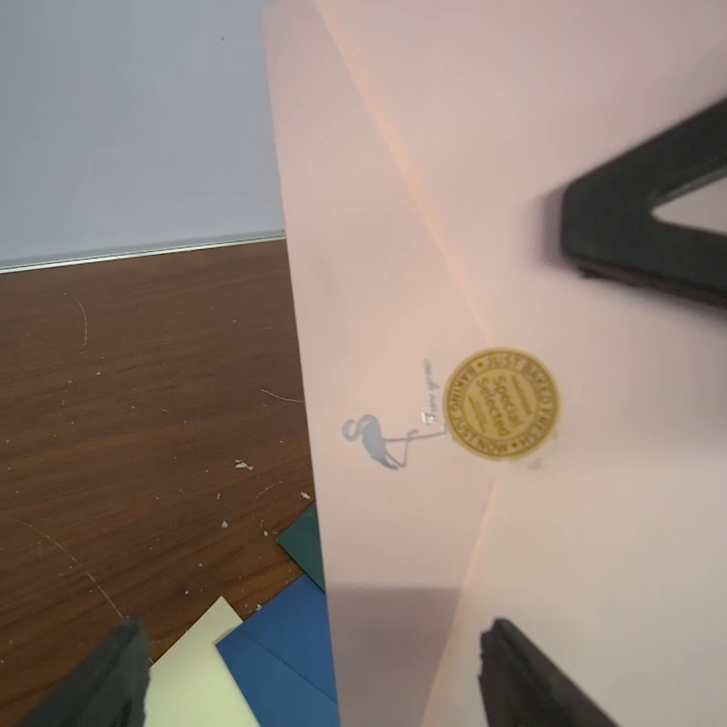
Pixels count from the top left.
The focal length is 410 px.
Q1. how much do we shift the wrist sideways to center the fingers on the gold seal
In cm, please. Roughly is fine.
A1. 5 cm to the right.

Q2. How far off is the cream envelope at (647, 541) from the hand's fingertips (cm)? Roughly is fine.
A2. 8 cm.

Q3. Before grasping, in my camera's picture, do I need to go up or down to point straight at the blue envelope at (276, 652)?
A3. Down.

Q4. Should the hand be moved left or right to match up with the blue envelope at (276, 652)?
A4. Left.

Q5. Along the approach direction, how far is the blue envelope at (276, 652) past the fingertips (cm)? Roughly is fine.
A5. 11 cm.

